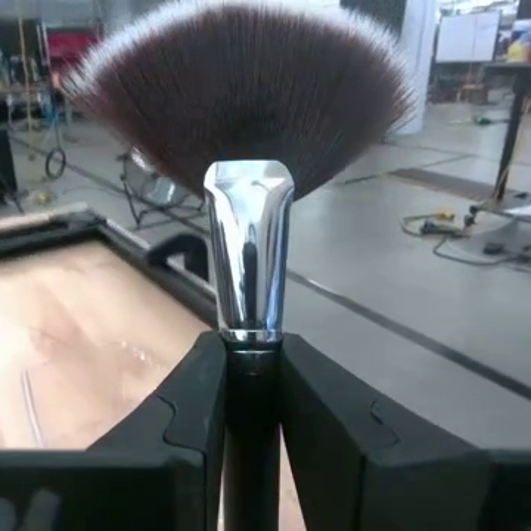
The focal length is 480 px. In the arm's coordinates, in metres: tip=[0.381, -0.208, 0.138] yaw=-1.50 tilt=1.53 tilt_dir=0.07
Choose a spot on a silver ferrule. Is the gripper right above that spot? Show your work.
Silver ferrule: pixel (248, 185)
Where the gripper would land: (251, 349)
Offset right in the picture ≈ -0.003 m
Offset up in the picture ≈ 0.000 m
Picture right, in the arm's axes = (cos(yaw), sin(yaw)) = (cos(-1.50), sin(-1.50)) = (0.071, -0.997)
Picture up, in the arm's axes = (-sin(yaw), cos(yaw)) = (0.997, 0.071)
Move = offset right * picture right + offset up * picture up = -0.003 * (0.071, -0.997) + 0.000 * (0.997, 0.071) = (0.000, 0.003) m
Goal = tip + move = (0.381, -0.208) + (0.000, 0.003) = (0.381, -0.205) m
Distance to move = sqrt(0.000^2 + 0.003^2) = 0.003 m
Lined up (within 0.02 m)? 0.003 < 0.02, so yes
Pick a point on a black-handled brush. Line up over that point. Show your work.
Black-handled brush: pixel (251, 90)
Where the gripper would land: (251, 349)
Offset right in the picture ≈ -0.003 m
Offset up in the picture ≈ 0.006 m
Picture right, in the arm's axes = (cos(yaw), sin(yaw)) = (cos(-1.50), sin(-1.50)) = (0.071, -0.997)
Picture up, in the arm's axes = (-sin(yaw), cos(yaw)) = (0.997, 0.071)
Move = offset right * picture right + offset up * picture up = -0.003 * (0.071, -0.997) + 0.006 * (0.997, 0.071) = (0.006, 0.003) m
Goal = tip + move = (0.381, -0.208) + (0.006, 0.003) = (0.387, -0.205) m
Distance to move = sqrt(0.006^2 + 0.003^2) = 0.007 m
Already lined up (within 0.02 m)? 0.007 < 0.02, so yes
